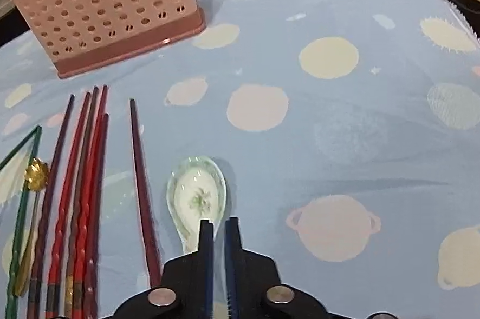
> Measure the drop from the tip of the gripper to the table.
6 cm.
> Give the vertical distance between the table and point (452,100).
0 cm.
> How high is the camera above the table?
18 cm.
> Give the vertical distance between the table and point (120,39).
2 cm.
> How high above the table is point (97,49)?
2 cm.
